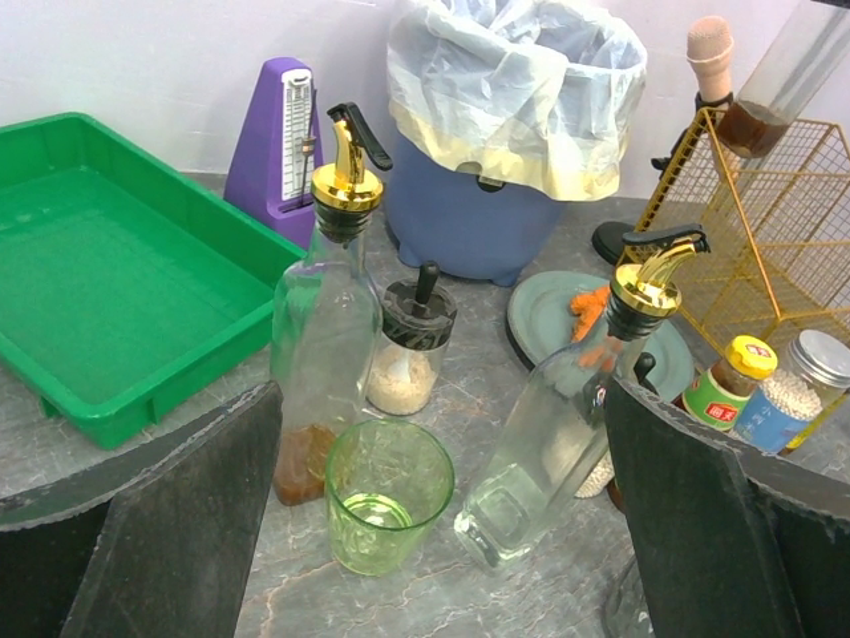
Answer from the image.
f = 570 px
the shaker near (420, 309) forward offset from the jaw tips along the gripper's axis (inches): 9
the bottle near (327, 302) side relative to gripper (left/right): left
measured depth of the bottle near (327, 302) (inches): 12
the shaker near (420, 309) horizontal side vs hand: left
